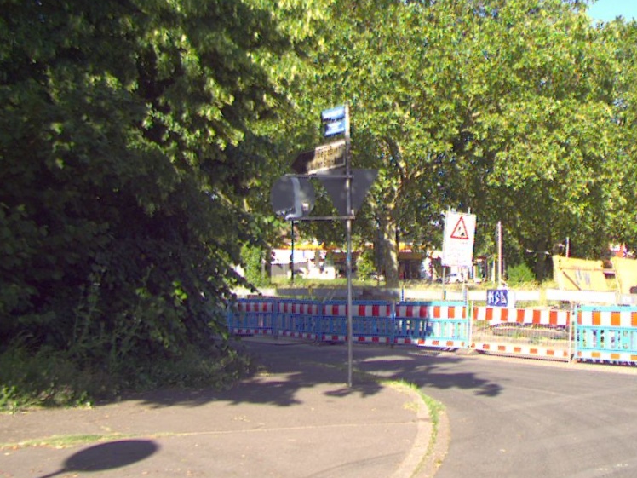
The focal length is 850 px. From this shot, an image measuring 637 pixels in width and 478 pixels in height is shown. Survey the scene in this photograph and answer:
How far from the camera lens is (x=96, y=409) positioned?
27.4 feet

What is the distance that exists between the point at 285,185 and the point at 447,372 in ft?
14.9

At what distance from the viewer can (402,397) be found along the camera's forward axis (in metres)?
10.2

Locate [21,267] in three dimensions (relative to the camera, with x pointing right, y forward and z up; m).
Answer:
(-3.61, 10.41, -0.34)

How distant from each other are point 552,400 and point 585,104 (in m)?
19.8

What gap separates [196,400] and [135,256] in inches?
120

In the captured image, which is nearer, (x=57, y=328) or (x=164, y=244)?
(x=57, y=328)

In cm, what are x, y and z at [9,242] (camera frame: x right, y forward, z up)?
(-337, 936, -4)

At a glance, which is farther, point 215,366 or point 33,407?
point 215,366

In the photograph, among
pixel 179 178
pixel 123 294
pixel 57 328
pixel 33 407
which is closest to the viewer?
pixel 33 407

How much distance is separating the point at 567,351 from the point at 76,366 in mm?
9872

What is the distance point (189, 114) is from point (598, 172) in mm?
25054

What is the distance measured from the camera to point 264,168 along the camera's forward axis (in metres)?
14.1

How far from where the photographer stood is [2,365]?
8836mm

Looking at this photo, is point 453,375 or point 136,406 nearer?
point 136,406

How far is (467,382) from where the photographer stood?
41.0 ft

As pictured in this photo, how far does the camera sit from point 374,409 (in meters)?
9.35

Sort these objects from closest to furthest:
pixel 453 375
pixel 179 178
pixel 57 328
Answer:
pixel 57 328
pixel 179 178
pixel 453 375

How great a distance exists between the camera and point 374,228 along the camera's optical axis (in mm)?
52879

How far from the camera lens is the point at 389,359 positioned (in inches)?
638

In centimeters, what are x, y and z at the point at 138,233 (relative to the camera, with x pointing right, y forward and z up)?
(-258, 1225, 6)

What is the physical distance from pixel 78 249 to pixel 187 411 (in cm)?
319

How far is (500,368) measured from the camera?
14.5 metres
